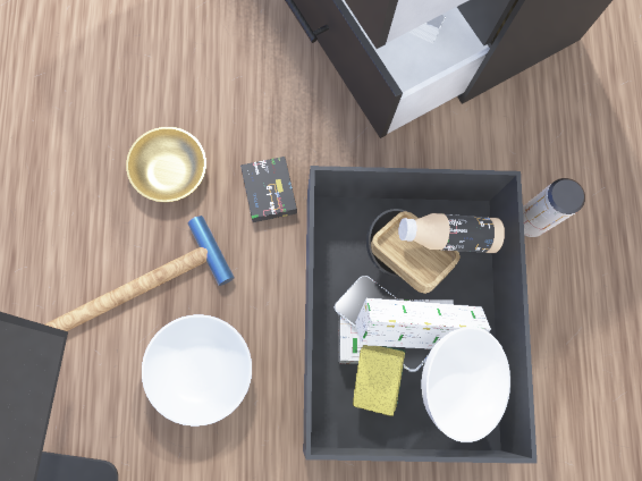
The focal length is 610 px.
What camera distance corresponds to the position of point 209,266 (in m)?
0.933

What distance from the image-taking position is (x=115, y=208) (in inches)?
37.90

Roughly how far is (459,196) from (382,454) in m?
0.418

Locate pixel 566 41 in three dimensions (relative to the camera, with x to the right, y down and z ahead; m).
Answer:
(0.406, -0.328, 1.046)

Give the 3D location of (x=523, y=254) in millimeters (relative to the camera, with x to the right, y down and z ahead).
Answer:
(280, 20, 857)

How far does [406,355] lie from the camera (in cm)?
85.6

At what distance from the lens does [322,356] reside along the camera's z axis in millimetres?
921

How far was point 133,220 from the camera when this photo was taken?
95.9cm

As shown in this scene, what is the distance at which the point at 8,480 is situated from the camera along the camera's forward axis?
0.679 meters

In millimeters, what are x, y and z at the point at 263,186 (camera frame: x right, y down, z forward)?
(-90, -84, 959)

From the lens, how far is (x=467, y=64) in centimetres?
92.1

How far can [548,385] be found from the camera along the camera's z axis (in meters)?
0.933

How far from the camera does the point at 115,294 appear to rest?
0.903 metres
